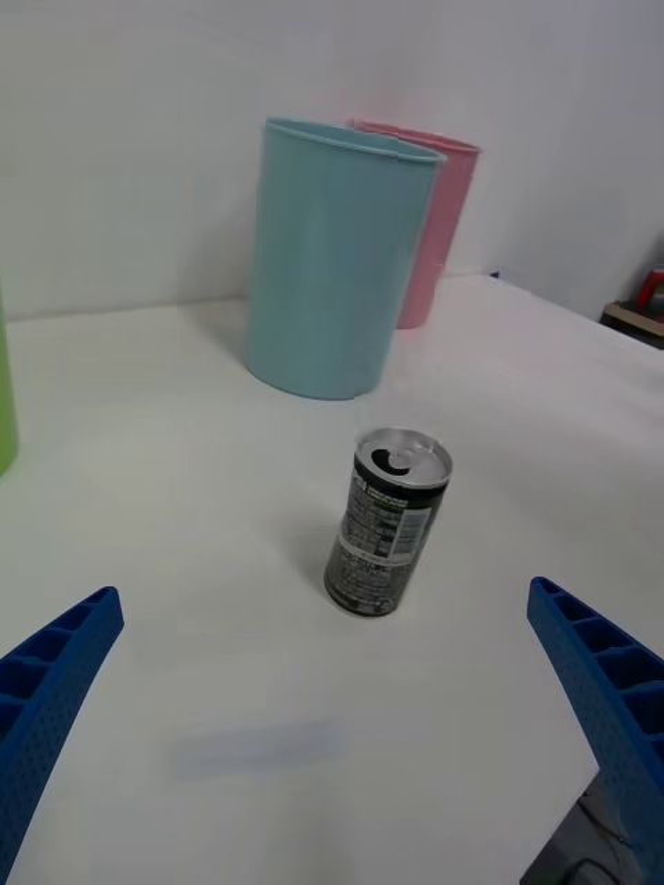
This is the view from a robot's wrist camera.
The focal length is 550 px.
[request] What's the range from the camera to the light blue bin near [338, 235]? Answer in cm.
[reply] Around 44.3 cm.
[request] Along whichever side is longest, how long is the light blue bin near [338, 235]? Answer in cm.
[reply] 26.6 cm or so.
[request] From end to end, how long is the can? Answer in cm.
[reply] 11.1 cm or so.
[request] Find the true width of the light blue bin near [338, 235]. Answer in cm.
[reply] I'd say 14.0 cm.
[request] Set the gripper width for the can: how wide is it? Answer in cm.
[reply] Around 4.5 cm across.
[request] Who's closer to the camera, the can or the pink bin near [450, 188]?
[reply] The can, it seems.
